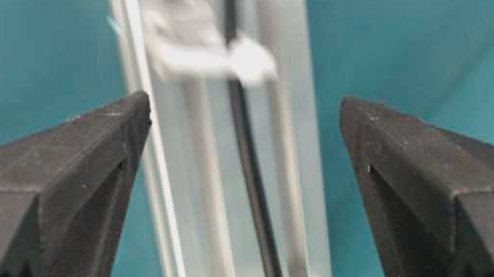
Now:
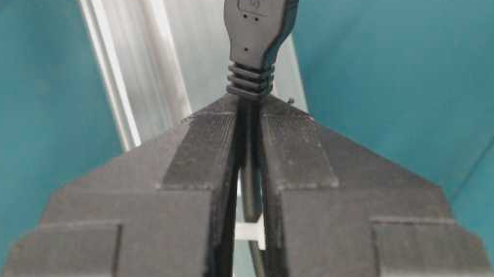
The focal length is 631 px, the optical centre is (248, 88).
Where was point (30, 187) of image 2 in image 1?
[15, 29]
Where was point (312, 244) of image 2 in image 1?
moved
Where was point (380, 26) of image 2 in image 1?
out of view
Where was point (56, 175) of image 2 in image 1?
[42, 22]
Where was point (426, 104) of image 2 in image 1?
[418, 7]
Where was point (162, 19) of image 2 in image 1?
out of view
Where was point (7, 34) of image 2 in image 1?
out of view
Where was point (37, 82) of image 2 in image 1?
out of view
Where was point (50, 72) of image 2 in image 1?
out of view
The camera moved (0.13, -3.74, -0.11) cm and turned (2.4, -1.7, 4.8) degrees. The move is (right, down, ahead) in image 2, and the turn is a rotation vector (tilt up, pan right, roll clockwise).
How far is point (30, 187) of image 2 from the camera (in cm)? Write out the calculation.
In image 1: (15, 29)
Lens distortion: small
With the camera's turn undone = (15, 29) rotated by (-2.4, 1.7, -4.8) degrees = (34, 75)
Parallax in y = 75 − 187 = -112 px
Pixels from centre = 75 − 88 = -13 px
Depth = (focal length × move down − pixels from centre × move ahead) ÷ parallax = (631 × (-3.74) − (-13) × (-0.11)) ÷ (-112) = (-2359.94 − 1.43) ÷ (-112) = -2361.37 ÷ (-112) = 21.1 cm
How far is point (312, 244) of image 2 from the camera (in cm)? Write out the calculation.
In image 1: it moved, so can't triangulate
Depth by eye ≈ 7.4 cm
